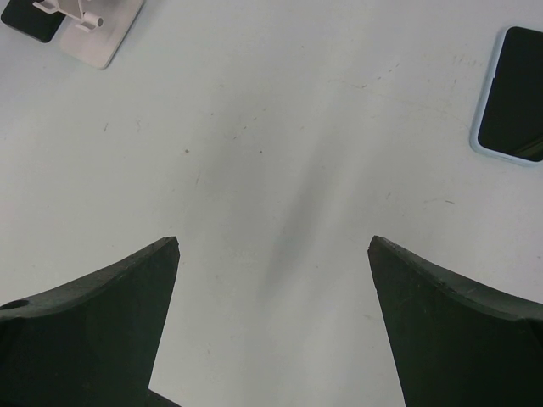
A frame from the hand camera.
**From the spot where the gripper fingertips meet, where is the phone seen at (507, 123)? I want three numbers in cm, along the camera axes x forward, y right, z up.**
(19.4, 24.5, 10.4)

